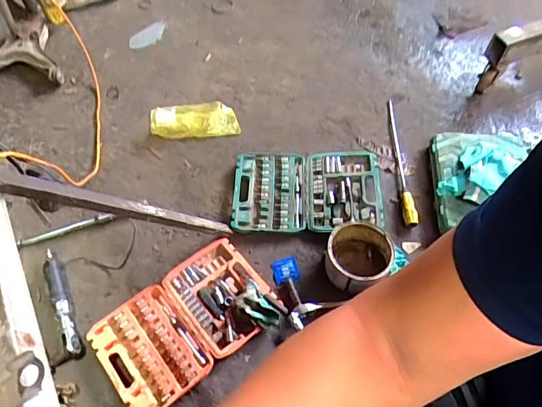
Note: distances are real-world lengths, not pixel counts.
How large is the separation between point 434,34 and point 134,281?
4.151 ft

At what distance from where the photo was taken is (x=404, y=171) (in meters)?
1.207

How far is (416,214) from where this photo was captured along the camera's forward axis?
3.617 feet

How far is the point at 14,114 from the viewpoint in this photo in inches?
52.19

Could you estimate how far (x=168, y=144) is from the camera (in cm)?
126.8

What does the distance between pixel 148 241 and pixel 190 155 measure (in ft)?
0.958

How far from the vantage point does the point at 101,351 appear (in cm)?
94.1

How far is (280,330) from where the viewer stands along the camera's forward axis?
3.180ft

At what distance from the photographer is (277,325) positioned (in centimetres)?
96.7

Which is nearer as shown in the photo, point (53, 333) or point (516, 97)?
point (53, 333)

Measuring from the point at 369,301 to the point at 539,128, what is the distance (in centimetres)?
118.1

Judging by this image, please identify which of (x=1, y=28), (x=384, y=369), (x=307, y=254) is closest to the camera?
(x=384, y=369)

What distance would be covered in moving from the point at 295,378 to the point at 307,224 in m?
0.780

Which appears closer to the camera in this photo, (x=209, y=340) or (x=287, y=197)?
(x=209, y=340)

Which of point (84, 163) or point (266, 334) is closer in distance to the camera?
point (266, 334)

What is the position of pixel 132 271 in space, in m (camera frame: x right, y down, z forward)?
(-0.347, 0.172, 1.066)

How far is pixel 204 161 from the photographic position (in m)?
1.241

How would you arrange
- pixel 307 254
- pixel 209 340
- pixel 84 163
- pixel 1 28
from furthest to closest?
1. pixel 1 28
2. pixel 84 163
3. pixel 307 254
4. pixel 209 340

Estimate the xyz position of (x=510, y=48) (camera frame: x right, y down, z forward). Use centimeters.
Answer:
(66.4, -42.8, 117.7)

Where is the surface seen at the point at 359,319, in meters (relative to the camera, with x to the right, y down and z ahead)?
(0.072, 0.094, 0.343)

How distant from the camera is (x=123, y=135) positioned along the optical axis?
127.4cm

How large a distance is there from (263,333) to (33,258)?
615 mm

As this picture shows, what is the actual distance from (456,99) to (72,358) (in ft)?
4.208
